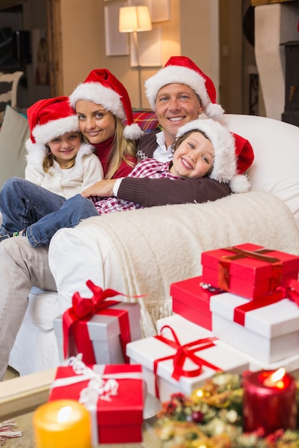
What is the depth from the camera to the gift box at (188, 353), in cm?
110.9
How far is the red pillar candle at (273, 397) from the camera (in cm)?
80.5
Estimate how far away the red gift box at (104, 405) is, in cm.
98.0
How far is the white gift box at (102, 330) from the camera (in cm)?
114.4
